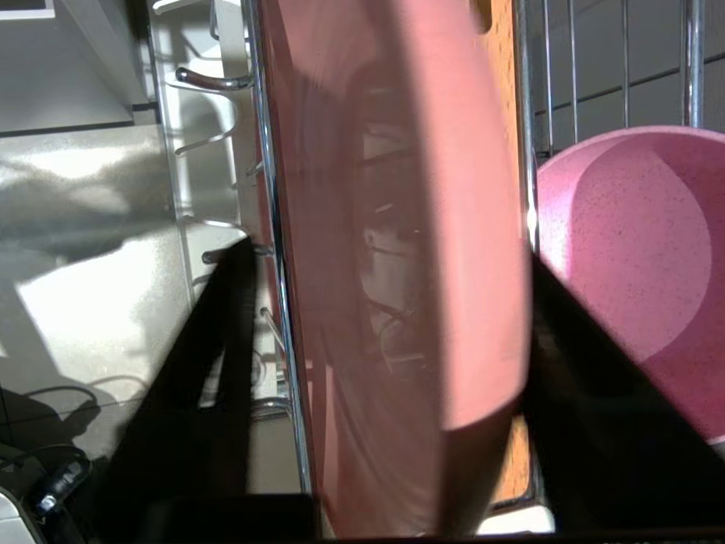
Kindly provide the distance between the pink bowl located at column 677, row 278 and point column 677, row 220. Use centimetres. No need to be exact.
About 3 cm, straight-line.

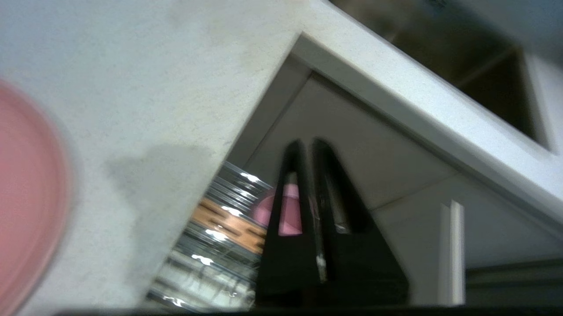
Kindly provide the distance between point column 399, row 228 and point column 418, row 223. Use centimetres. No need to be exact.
About 6 cm, straight-line.

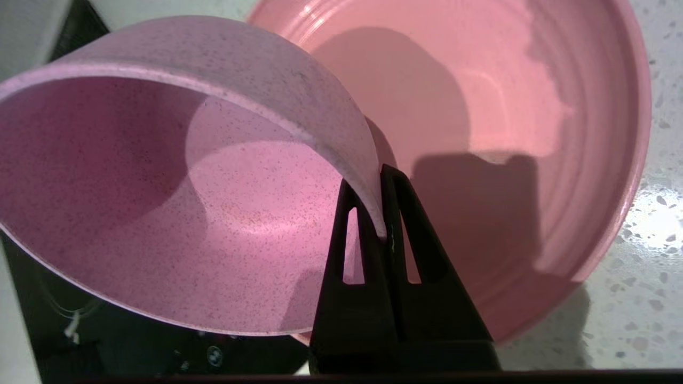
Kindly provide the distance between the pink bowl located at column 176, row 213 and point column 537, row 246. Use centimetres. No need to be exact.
About 17 cm, straight-line.

